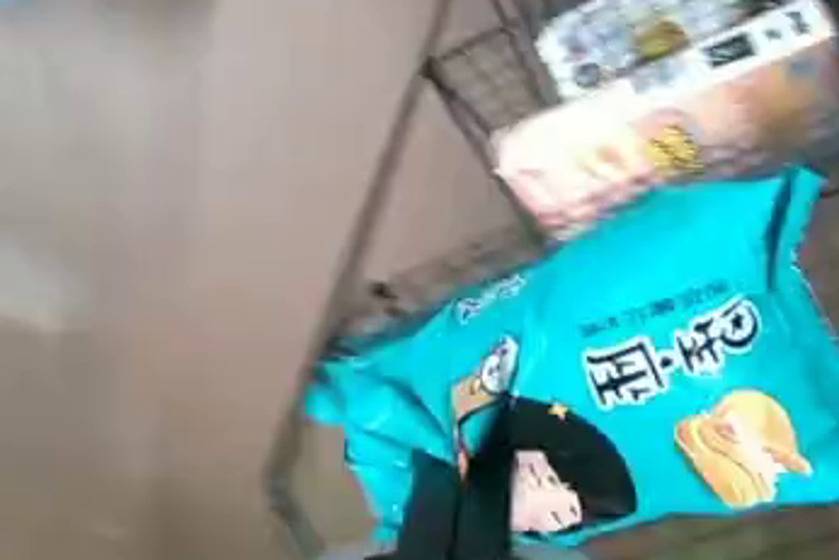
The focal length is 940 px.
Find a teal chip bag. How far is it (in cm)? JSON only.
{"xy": [660, 374], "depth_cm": 14.6}
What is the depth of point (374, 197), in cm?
65.8
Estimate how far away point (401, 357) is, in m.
0.168
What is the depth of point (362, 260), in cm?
67.5
